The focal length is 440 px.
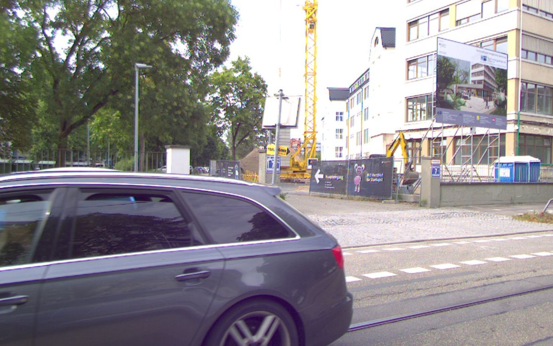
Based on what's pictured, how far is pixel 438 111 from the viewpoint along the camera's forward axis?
18.8 m

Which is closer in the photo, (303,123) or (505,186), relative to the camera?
(505,186)

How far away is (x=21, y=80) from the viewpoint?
1591 cm

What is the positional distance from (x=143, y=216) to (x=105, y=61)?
14.9m

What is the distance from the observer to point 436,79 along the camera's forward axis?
18.7 meters

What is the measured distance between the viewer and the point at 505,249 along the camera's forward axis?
8.59 meters

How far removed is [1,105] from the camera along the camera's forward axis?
55.1ft

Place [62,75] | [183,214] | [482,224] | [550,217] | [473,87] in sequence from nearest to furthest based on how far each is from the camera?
[183,214]
[482,224]
[550,217]
[62,75]
[473,87]

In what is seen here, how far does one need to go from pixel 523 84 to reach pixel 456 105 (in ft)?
71.8

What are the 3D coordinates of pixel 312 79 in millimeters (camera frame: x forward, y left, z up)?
(42716, -3490, 8806)

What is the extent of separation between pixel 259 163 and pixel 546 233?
318 inches

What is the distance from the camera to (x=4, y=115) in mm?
16621

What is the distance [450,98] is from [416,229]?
9699mm

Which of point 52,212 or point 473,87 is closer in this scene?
point 52,212

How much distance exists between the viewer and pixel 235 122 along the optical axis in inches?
1885

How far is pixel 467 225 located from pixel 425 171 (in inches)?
209

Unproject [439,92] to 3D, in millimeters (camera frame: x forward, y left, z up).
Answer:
(18805, -6935, 3310)

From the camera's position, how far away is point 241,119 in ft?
145

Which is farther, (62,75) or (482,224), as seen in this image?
(62,75)

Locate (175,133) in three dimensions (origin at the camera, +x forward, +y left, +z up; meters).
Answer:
(20.71, 4.77, 1.81)

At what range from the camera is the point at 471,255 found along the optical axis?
776cm

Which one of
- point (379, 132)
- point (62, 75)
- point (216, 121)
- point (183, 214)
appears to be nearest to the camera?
point (183, 214)

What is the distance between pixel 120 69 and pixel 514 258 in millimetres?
14422
